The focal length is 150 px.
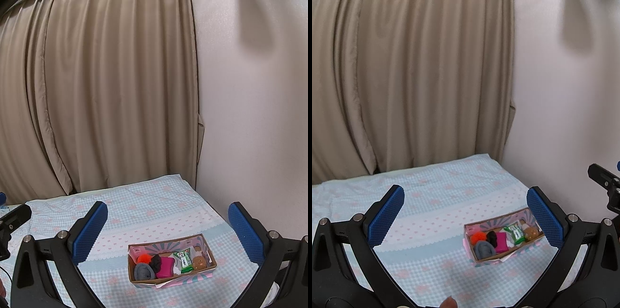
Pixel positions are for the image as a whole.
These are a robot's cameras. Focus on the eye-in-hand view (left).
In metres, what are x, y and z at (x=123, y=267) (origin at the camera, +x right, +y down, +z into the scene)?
(-0.139, 0.467, 0.462)

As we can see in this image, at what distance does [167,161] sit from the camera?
116.5 centimetres

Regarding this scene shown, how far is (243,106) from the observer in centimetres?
59.6

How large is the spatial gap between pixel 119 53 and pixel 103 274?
1.134 m

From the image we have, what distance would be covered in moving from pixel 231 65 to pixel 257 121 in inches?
13.30

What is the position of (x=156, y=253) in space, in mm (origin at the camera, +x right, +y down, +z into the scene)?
(0, 409, 500)

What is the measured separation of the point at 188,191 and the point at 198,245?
407 millimetres

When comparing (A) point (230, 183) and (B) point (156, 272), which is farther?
(A) point (230, 183)

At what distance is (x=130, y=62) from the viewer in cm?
74.5

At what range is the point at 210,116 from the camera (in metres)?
0.878

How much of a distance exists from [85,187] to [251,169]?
1072 mm

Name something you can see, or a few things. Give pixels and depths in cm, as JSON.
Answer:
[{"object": "shallow cardboard box", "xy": [159, 282], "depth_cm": 33.1}, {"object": "grey roll", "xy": [143, 273], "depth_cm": 38.0}, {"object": "orange pompom", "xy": [143, 258], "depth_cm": 45.0}, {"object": "green-white packet", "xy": [185, 259], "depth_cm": 43.3}, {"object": "brown plush", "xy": [199, 262], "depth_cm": 42.8}, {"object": "magenta cloth", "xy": [165, 266], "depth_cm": 42.0}]

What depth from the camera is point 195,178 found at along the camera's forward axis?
116.7 cm

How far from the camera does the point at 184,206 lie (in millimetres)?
785

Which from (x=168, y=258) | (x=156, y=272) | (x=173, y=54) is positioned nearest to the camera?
(x=156, y=272)

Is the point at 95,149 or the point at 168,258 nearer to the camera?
the point at 168,258

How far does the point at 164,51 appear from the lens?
2.548ft

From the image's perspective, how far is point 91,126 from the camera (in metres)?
0.901
